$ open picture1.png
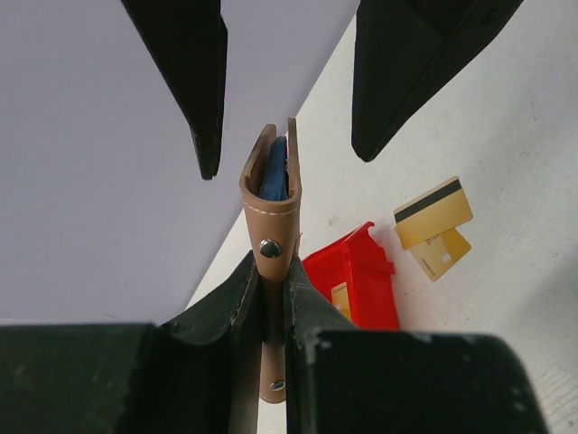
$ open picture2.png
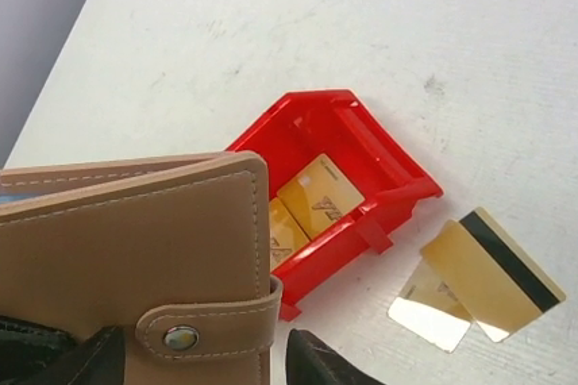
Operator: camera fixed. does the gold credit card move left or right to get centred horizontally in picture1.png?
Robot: Left.
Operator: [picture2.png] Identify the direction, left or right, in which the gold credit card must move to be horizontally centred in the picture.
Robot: Left.
